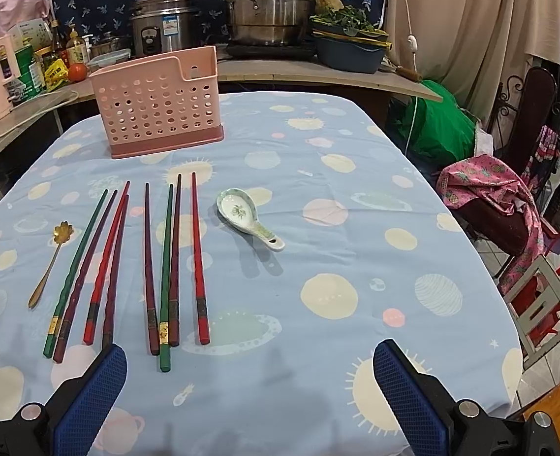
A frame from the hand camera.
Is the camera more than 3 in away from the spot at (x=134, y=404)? Yes
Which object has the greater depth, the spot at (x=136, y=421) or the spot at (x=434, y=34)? spot at (x=434, y=34)
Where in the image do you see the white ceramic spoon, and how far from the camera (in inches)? (x=247, y=219), 12.2 in
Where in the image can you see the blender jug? No blender jug visible
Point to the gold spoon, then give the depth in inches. (x=62, y=233), 11.5 in
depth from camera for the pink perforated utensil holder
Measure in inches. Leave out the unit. 15.6
